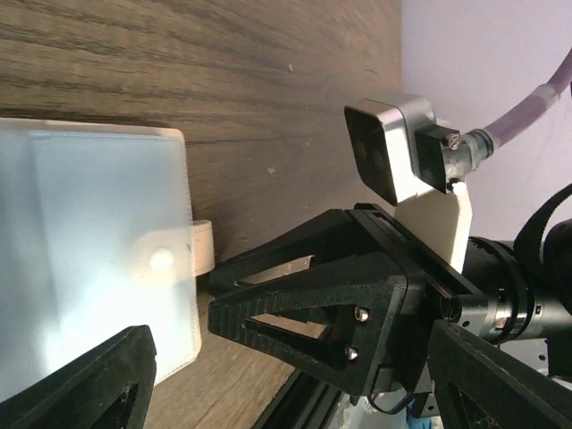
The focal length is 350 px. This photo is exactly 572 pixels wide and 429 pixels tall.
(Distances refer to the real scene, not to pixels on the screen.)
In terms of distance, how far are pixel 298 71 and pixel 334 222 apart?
13.4 cm

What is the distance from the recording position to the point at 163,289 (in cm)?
13.4

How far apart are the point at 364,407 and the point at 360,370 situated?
35.8 cm

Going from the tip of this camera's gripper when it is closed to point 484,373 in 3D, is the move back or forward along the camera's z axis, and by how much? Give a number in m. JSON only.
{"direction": "back", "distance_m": 0.027}

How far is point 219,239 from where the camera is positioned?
0.603ft

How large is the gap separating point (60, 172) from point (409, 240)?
14.3cm

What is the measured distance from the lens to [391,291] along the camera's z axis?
135 mm

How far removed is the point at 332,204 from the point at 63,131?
0.256 m

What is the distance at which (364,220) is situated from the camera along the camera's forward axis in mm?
182

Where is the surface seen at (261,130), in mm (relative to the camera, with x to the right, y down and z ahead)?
(-17, -54, 216)

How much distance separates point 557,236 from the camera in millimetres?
162

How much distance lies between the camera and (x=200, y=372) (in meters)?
0.175

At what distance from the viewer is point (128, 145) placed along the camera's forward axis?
0.119 m

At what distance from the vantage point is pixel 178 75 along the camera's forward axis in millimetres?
154

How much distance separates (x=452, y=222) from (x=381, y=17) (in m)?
0.427

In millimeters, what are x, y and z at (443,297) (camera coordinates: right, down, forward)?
(60, 31, 137)

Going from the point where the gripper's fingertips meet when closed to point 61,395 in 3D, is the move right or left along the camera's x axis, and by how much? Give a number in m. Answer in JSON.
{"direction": "left", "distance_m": 0.040}

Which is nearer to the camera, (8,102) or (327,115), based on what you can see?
(8,102)

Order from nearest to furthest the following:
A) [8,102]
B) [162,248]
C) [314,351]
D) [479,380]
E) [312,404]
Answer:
[479,380]
[8,102]
[162,248]
[314,351]
[312,404]

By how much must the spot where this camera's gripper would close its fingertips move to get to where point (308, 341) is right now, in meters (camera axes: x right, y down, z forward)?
(0.008, 0.023, 0.066)

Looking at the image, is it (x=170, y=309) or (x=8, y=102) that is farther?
(x=170, y=309)

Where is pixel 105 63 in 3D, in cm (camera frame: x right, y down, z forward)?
(-6.5, -5.5, 12.3)

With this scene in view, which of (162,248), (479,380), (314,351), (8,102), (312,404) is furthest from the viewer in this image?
(312,404)

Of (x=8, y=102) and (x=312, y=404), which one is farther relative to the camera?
(x=312, y=404)

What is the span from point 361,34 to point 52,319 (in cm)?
40.7

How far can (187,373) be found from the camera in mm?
166

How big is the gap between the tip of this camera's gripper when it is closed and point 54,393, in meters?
0.054
